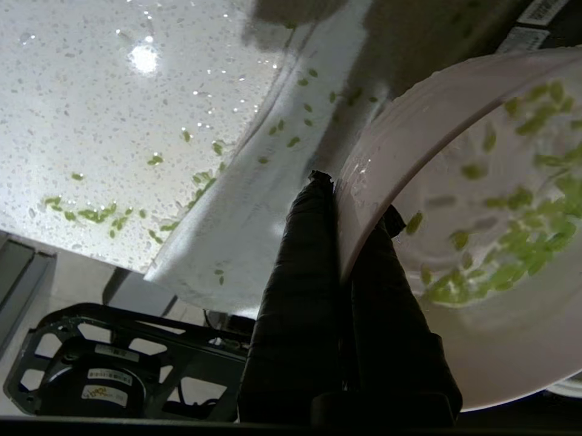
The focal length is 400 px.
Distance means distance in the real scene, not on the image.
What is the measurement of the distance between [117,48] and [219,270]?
0.686 ft

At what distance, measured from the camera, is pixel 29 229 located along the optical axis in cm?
33.9

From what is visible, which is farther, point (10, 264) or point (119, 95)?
point (10, 264)

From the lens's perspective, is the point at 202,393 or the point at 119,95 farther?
the point at 202,393

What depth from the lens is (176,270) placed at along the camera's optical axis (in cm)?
37.8

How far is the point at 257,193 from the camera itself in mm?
354

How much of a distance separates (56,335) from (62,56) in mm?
244

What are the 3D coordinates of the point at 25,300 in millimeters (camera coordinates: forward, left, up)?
(1120, 756, -234)

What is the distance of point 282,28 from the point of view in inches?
11.56

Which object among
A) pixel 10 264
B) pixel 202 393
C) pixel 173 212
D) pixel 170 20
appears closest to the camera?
pixel 170 20

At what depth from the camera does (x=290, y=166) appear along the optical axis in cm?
34.7

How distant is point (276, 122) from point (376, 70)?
0.090 m

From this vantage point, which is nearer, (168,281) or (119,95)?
(119,95)

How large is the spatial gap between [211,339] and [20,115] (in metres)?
0.266

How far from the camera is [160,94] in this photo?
0.302 m

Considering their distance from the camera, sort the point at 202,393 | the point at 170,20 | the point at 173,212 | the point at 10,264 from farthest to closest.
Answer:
the point at 10,264 > the point at 202,393 > the point at 173,212 > the point at 170,20

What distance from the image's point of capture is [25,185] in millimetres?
318

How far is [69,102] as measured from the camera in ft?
0.962

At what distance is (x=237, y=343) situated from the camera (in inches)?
16.98

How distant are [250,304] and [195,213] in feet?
0.390

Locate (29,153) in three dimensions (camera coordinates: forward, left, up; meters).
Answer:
(0.306, 0.202, 0.050)

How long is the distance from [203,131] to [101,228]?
128mm

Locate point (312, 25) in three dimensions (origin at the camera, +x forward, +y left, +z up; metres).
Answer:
(0.295, -0.016, 0.143)
